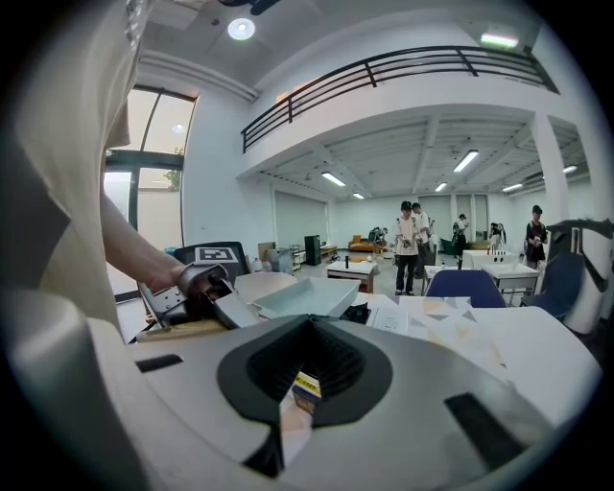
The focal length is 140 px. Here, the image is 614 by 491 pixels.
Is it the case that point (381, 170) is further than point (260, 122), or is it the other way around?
point (381, 170)

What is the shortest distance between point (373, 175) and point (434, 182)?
225.7 centimetres

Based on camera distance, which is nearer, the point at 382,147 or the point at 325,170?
the point at 382,147

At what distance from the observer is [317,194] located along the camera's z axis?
18.331ft

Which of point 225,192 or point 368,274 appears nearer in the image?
point 368,274

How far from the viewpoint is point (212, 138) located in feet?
8.279

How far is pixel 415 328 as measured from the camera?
1.047 feet

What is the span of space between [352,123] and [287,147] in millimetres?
1115

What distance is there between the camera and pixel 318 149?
93.73 inches

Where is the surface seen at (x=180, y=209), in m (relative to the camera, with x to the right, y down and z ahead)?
(-2.692, -0.721, 2.440)

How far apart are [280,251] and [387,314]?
140.68 inches

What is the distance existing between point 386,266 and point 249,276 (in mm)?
4626

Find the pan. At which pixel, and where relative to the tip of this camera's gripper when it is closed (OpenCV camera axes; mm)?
(302,296), offset (-8, 89, 265)

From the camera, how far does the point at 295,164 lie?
3330 mm

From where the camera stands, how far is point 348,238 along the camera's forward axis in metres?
6.253

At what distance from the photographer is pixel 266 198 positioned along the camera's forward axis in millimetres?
3879

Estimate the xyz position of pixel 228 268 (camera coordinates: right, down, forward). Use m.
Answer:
(-0.120, 0.039, 0.202)

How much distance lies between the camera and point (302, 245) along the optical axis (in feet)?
17.320
